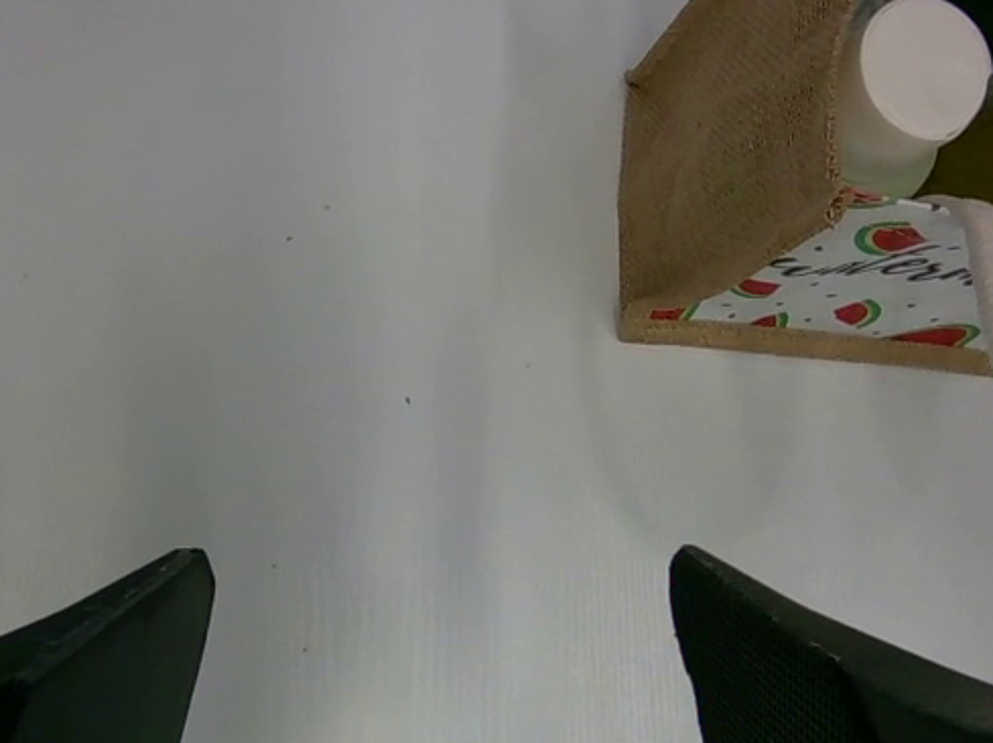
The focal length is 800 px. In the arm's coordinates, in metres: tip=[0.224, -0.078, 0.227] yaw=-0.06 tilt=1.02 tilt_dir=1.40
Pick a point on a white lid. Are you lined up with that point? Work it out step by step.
White lid: at (922, 70)
Spot straight below the gripper: (358, 573)
Gap right in the image ~ 0.164 m
Gap up in the image ~ 0.154 m
Image right, in the arm's axes = (cos(yaw), sin(yaw)) = (cos(-0.06), sin(-0.06)) = (0.998, -0.060)
Image up, in the arm's axes = (-sin(yaw), cos(yaw)) = (0.060, 0.998)
Move = gap right * image right + gap up * image up = 0.164 * (0.998, -0.060) + 0.154 * (0.060, 0.998) = (0.173, 0.144) m
Goal = tip + move = (0.224, -0.078) + (0.173, 0.144) = (0.397, 0.066) m
Distance to move = sqrt(0.173**2 + 0.144**2) = 0.225 m
Lined up (within 0.02 m)? 0.225 >= 0.02, so no
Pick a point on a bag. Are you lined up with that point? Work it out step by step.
Bag: at (744, 161)
Spot straight below the gripper: (358, 573)
Gap right in the image ~ 0.130 m
Gap up in the image ~ 0.146 m
Image right, in the arm's axes = (cos(yaw), sin(yaw)) = (cos(-0.06), sin(-0.06)) = (0.998, -0.060)
Image up, in the arm's axes = (-sin(yaw), cos(yaw)) = (0.060, 0.998)
Move = gap right * image right + gap up * image up = 0.130 * (0.998, -0.060) + 0.146 * (0.060, 0.998) = (0.138, 0.138) m
Goal = tip + move = (0.224, -0.078) + (0.138, 0.138) = (0.362, 0.060) m
Distance to move = sqrt(0.138**2 + 0.138**2) = 0.195 m
Lined up (within 0.02 m)? 0.195 >= 0.02, so no
